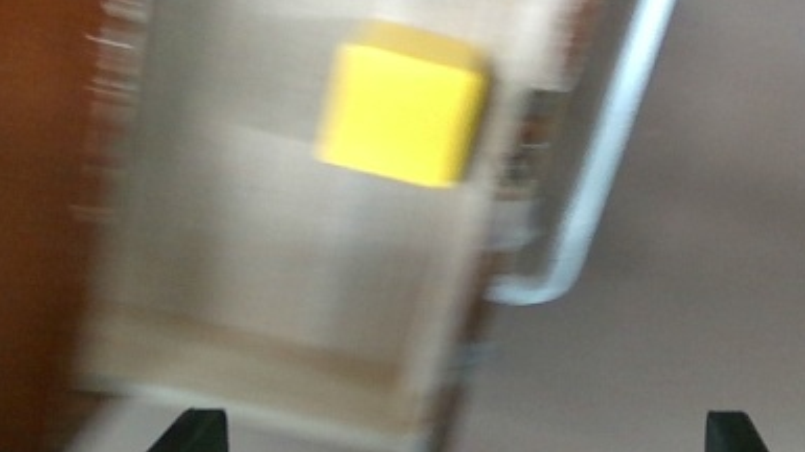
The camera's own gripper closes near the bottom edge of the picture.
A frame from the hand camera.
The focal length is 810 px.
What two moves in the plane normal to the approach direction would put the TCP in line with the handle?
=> Right: 8.1 centimetres, up: 10.1 centimetres.
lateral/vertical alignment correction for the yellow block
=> Left: 3.3 centimetres, up: 6.7 centimetres.
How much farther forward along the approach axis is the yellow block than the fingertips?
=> 14.2 centimetres.
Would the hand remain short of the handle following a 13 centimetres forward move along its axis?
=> Yes.
